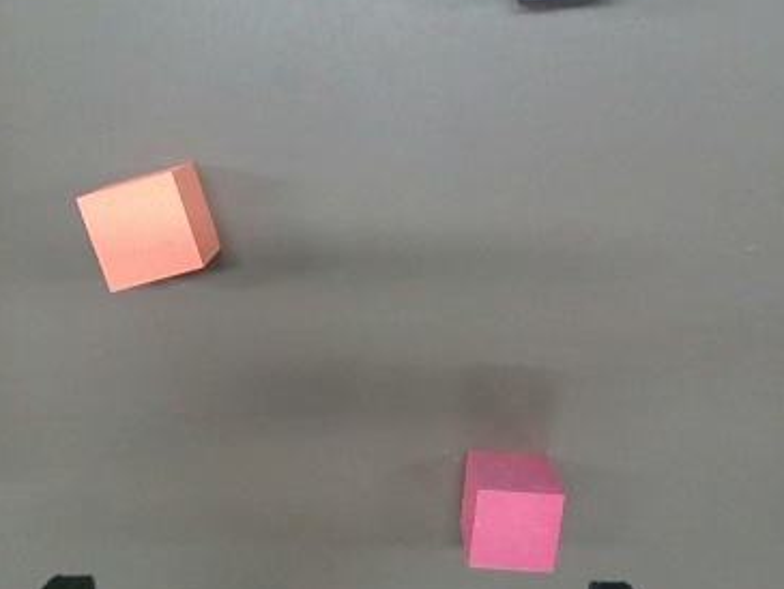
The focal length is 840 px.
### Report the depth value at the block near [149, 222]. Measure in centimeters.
Around 49.0 cm.

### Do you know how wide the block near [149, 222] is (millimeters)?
Maybe 75 mm.

